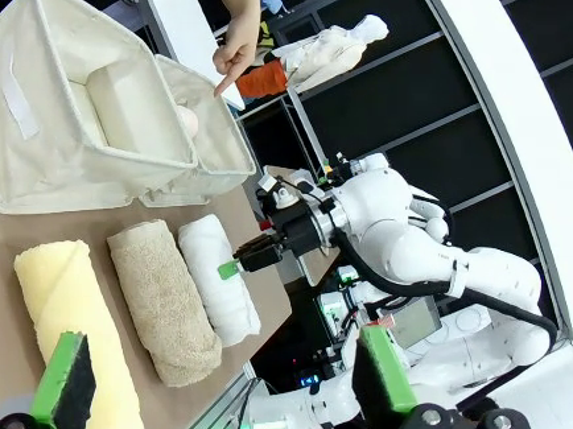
i wonder if the beige terry-cloth towel at [176, 333] is wider than 50 millimeters
True or false?
=> true
What's the depth to the white towel at [202, 240] (millimeters)?
=> 777 millimeters
Guess the length of the beige terry-cloth towel at [176, 333]. (Unit: millimeters)
=> 204 millimeters
ok so the pale yellow towel at [62, 293] and the beige terry-cloth towel at [176, 333], which one is further away from the camera in this shot
=> the beige terry-cloth towel
Tell me how far it is between the beige terry-cloth towel at [176, 333] and the white towel at [202, 240]. (Unit: millimeters)
=> 240 millimeters
